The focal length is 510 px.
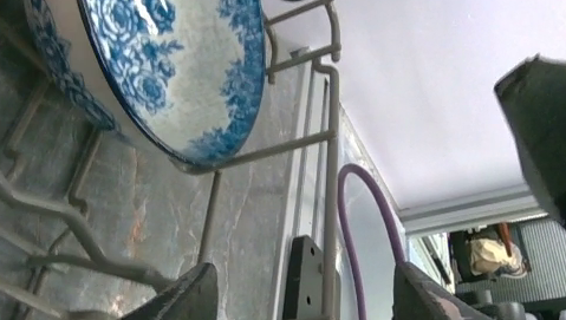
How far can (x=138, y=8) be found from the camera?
0.236 meters

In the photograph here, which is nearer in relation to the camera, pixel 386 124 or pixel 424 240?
pixel 386 124

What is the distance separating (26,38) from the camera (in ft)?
0.654

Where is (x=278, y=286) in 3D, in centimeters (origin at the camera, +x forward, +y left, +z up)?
(32.8, 0.3, -8.2)

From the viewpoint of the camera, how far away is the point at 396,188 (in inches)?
25.28

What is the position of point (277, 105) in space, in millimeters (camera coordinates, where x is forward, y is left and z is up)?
(401, 4, 41)

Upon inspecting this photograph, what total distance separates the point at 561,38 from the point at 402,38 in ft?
0.477

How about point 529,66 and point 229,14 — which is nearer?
point 529,66

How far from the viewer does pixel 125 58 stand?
9.01 inches

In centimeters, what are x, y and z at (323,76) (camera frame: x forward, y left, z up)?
(52.4, -4.1, 8.4)

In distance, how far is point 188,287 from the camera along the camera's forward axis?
11.8 cm

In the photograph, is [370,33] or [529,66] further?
[370,33]

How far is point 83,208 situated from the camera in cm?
20.2

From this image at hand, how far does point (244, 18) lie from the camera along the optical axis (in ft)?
0.812

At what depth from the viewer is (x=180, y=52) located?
248 millimetres

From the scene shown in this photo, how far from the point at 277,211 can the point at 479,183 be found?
36.3 cm

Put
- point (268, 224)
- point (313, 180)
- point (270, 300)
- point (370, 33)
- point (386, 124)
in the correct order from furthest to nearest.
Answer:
point (386, 124)
point (370, 33)
point (313, 180)
point (268, 224)
point (270, 300)

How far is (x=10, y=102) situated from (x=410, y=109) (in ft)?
1.415

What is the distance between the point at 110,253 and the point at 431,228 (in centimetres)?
51.7

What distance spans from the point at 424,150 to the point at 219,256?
0.378 m

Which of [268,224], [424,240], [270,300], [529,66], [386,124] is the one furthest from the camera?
[424,240]

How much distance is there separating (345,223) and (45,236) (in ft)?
0.995

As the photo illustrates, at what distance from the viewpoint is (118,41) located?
0.745ft
